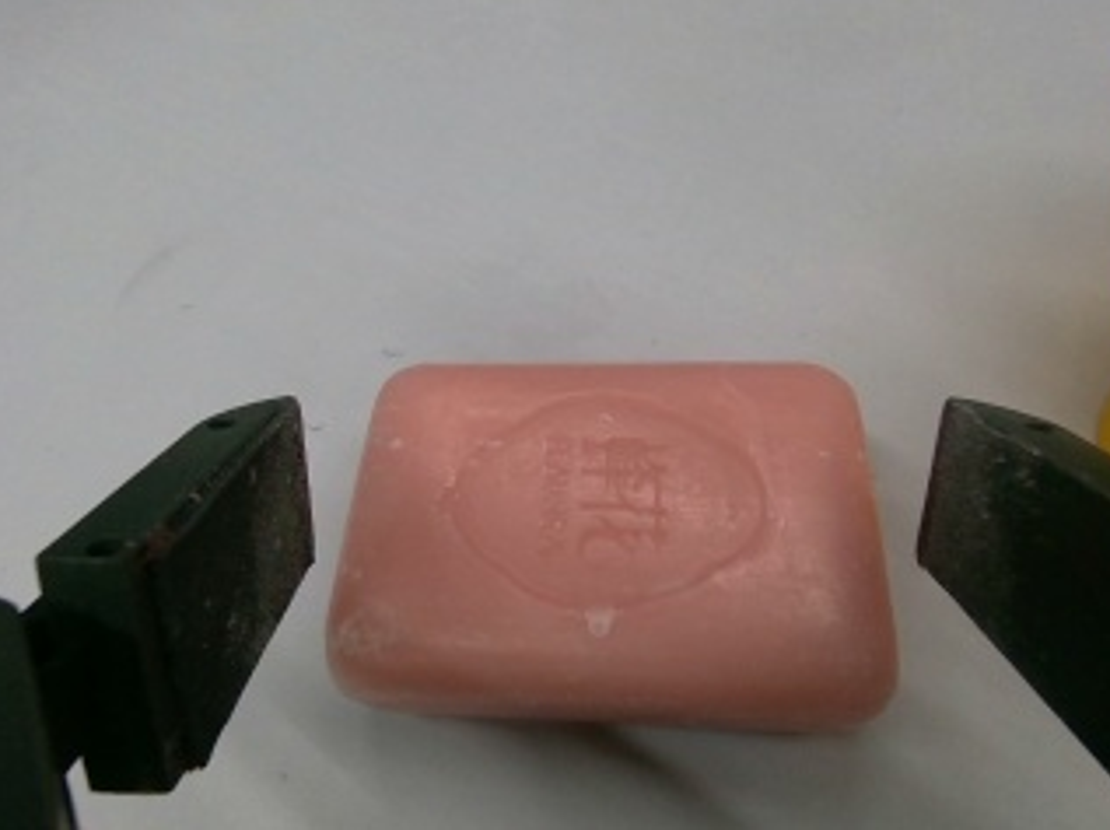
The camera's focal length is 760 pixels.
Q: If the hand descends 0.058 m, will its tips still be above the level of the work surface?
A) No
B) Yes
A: A
